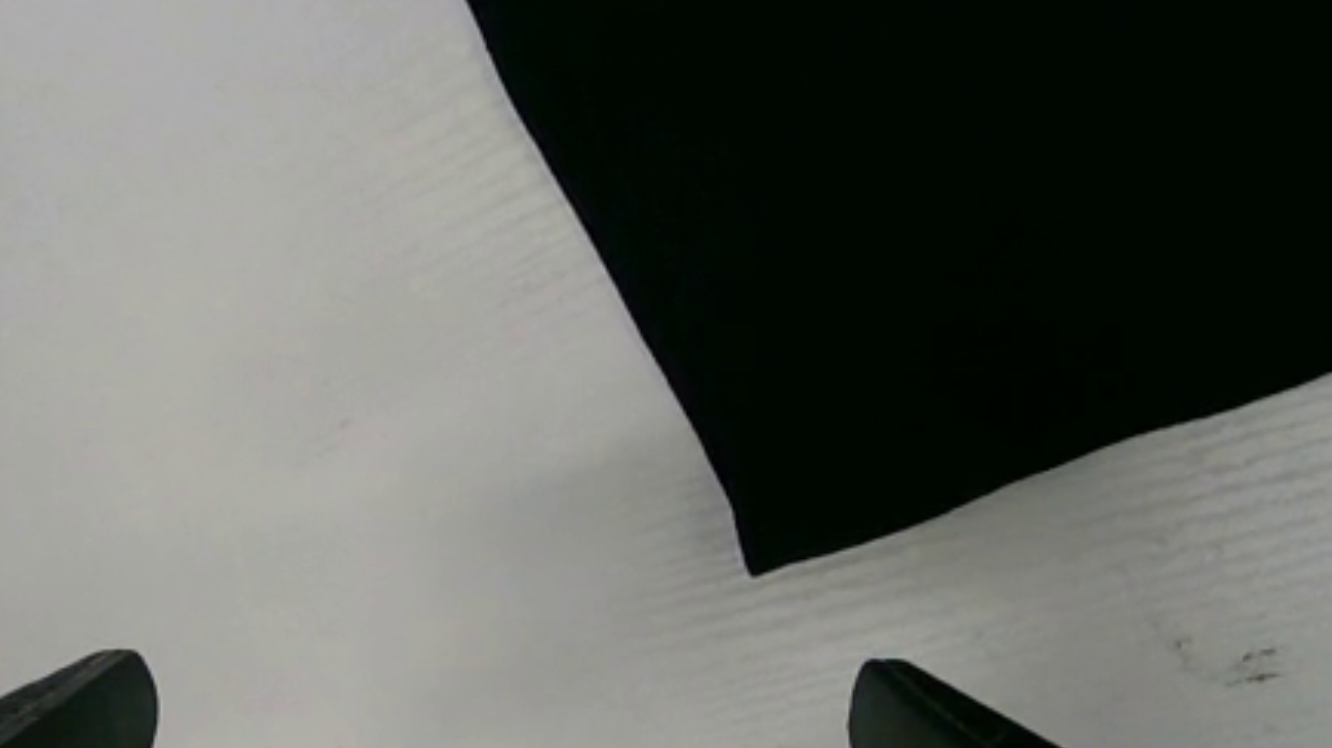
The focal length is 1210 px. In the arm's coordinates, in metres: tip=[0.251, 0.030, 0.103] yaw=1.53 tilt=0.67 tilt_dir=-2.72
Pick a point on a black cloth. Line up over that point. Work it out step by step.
Black cloth: pixel (998, 127)
Going straight down, the gripper lands at: (678, 498)
Error right in the picture ≈ 0.051 m
Error up in the picture ≈ 0.067 m
Picture right, in the arm's axes = (cos(yaw), sin(yaw)) = (cos(1.53), sin(1.53)) = (0.041, 0.999)
Picture up, in the arm's axes = (-sin(yaw), cos(yaw)) = (-0.999, 0.041)
Move = error right * picture right + error up * picture up = 0.051 * (0.041, 0.999) + 0.067 * (-0.999, 0.041) = (-0.065, 0.054) m
Target = tip + move = (0.251, 0.030) + (-0.065, 0.054) = (0.186, 0.084) m
Distance to move = sqrt((-0.065)^2 + 0.054^2) = 0.085 m
Lined up to begin with (within 0.02 m)? 0.085 >= 0.02, so no
